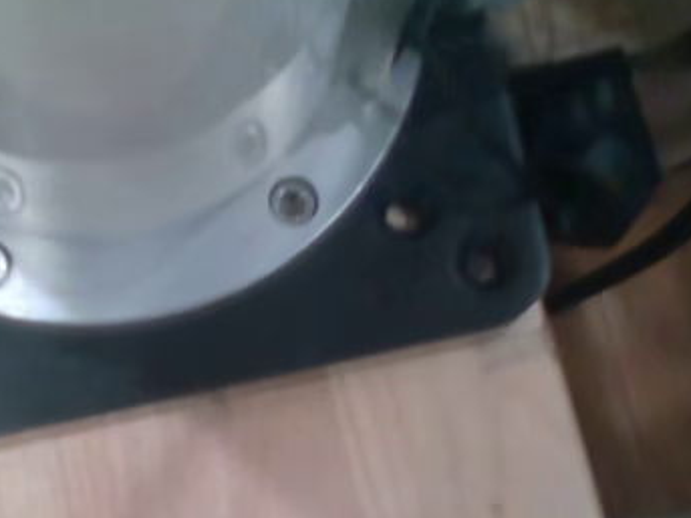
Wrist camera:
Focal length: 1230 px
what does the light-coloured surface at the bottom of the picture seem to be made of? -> it looks like it's made of wood.
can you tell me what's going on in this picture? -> it's a blurry close-up of a round, shiny metal part with bolts in it, sitting on a dark plate with a rounded corner. the plate rests on a pale wooden surface, and there's a dark blocky part and a black cable off to the right.
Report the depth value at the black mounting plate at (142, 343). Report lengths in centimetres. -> 22.0
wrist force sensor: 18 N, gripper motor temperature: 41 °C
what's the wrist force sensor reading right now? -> 18 N
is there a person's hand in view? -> no, there's no hand to be seen here.
